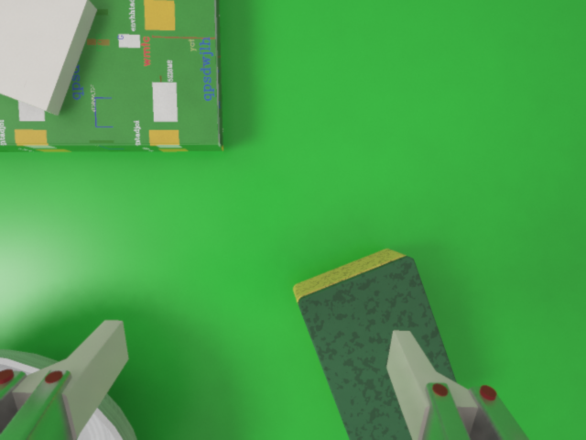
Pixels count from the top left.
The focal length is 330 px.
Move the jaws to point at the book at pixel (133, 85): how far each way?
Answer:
left by 7.5 centimetres and up by 10.2 centimetres
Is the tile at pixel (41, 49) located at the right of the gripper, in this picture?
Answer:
no
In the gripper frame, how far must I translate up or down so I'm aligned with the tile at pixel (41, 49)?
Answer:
up by 11.9 centimetres
